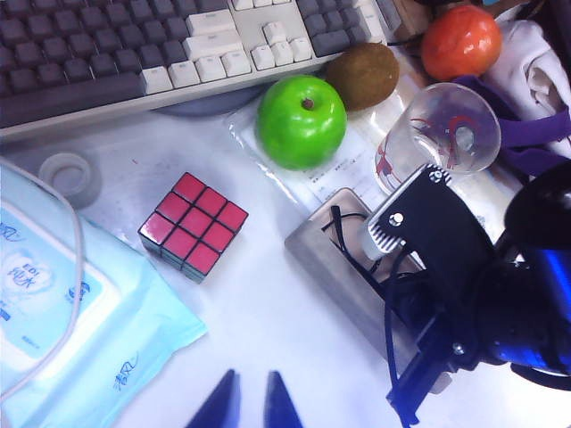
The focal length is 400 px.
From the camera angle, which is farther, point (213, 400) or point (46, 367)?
point (46, 367)

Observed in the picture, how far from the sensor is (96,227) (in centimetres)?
29.5

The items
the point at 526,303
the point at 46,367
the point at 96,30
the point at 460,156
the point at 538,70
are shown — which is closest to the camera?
the point at 526,303

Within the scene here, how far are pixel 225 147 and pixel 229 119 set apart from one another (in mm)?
29

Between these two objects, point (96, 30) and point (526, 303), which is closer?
point (526, 303)

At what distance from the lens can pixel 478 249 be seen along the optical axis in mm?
244

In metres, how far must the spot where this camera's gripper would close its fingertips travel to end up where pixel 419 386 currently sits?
0.183

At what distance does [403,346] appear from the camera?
0.313m

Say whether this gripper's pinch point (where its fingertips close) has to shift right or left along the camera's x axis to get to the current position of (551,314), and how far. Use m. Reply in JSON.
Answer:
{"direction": "right", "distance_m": 0.139}

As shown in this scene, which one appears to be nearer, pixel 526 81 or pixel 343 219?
pixel 343 219

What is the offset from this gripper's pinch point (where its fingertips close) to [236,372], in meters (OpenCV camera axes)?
(-0.036, 0.090, 0.235)

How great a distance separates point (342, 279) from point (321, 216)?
0.055 m

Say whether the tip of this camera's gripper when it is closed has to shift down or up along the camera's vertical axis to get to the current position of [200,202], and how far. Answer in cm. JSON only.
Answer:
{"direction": "up", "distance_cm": 4.7}

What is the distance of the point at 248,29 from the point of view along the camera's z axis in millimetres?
368

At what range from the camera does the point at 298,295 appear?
36.0 centimetres

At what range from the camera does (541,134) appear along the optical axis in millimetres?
385

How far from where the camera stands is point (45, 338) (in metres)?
0.266

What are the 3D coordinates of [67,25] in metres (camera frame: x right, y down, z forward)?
(-0.176, -0.148, 0.317)

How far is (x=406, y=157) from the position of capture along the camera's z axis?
0.343 m

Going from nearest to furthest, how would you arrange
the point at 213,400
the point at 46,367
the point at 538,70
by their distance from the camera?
1. the point at 213,400
2. the point at 46,367
3. the point at 538,70

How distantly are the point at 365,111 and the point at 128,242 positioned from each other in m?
0.263

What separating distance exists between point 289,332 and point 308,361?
0.029m

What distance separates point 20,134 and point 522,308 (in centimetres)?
35.7

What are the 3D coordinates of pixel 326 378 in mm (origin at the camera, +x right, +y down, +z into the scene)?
(28, 140, 348)

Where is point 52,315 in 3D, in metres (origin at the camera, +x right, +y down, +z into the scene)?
(-0.159, 0.066, 0.270)

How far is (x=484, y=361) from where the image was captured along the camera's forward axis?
248 mm

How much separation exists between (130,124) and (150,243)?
0.126 meters
